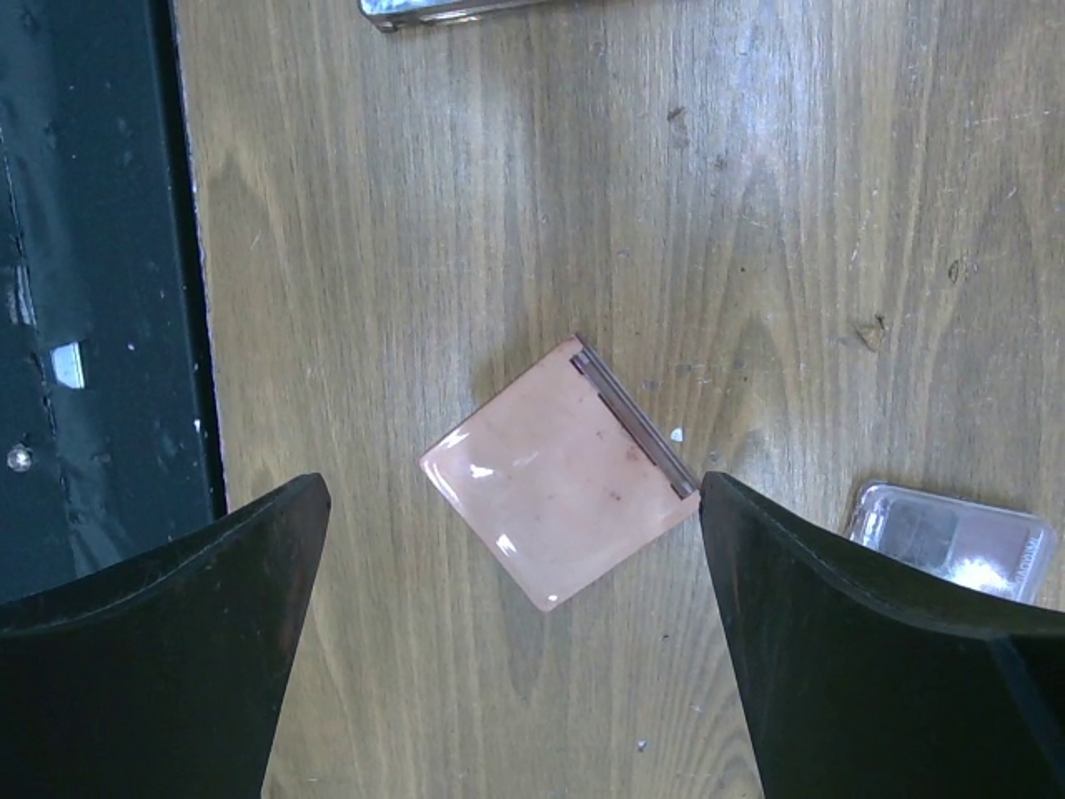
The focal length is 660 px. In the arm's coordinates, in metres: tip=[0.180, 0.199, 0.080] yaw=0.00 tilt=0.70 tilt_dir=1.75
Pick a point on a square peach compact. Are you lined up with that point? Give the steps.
Square peach compact: pixel (559, 473)
Spot straight below the gripper: (545, 433)
Offset right in the picture ≈ 0.004 m
Offset up in the picture ≈ -0.013 m
Picture right, in the arm's axes = (cos(yaw), sin(yaw)) = (cos(0.00), sin(0.00)) = (1.000, 0.000)
Picture up, in the arm's axes = (-sin(yaw), cos(yaw)) = (0.000, 1.000)
Move = offset right × picture right + offset up × picture up = 0.004 × (1.000, 0.000) + (-0.013) × (0.000, 1.000) = (0.004, -0.013) m
Goal = tip + move = (0.180, 0.199) + (0.004, -0.013) = (0.184, 0.186) m
Length of the move = √(0.004² + (-0.013)²) = 0.014 m
Lined up (within 0.02 m)? 0.014 < 0.02, so yes
